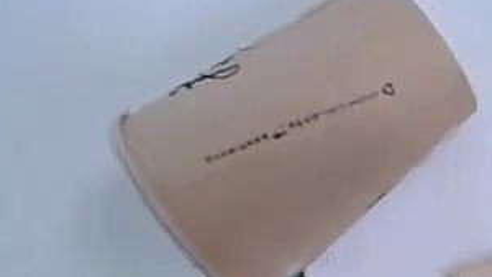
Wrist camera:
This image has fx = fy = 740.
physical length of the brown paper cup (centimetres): 8.6
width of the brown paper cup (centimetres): 5.6
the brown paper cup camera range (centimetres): 18.8
